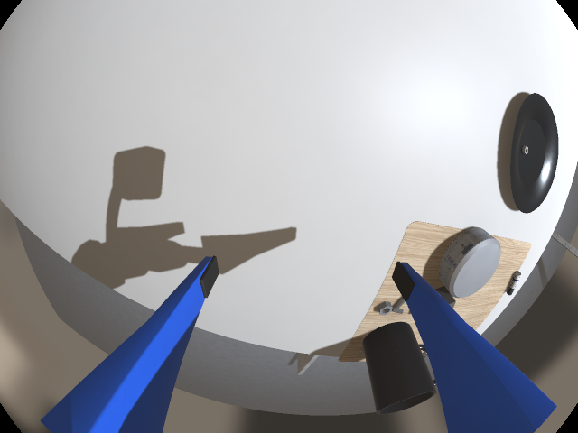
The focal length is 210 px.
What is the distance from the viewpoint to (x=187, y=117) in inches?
6.03

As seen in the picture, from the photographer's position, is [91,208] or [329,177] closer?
[329,177]

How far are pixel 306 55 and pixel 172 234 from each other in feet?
0.688

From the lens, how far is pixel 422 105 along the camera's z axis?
0.141 m

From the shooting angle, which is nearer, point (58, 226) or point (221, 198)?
point (221, 198)

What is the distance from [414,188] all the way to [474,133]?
0.093m

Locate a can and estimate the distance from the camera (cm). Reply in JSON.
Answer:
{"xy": [469, 262], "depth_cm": 16.4}

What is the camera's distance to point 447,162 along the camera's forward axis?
159mm

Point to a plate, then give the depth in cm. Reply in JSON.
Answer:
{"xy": [522, 173], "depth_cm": 14.8}

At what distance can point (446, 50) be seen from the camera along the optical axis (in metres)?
0.114

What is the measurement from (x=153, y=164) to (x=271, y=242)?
0.137 meters

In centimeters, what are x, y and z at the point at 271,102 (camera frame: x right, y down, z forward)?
(-1.4, -8.8, 14.8)

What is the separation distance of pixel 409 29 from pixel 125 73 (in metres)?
0.264

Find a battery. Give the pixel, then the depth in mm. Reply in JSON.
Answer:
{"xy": [514, 282], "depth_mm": 214}

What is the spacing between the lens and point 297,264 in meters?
0.210

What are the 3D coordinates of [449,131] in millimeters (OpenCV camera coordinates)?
(147, -78, 147)

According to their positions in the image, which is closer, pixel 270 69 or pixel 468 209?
pixel 270 69

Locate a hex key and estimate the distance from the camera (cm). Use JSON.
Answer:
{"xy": [397, 305], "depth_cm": 22.7}

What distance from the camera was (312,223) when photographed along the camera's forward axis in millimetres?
190

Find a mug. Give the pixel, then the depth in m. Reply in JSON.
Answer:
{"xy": [396, 368], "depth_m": 0.187}

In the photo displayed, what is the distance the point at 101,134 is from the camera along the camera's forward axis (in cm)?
15.6

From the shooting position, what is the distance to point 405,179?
0.169m
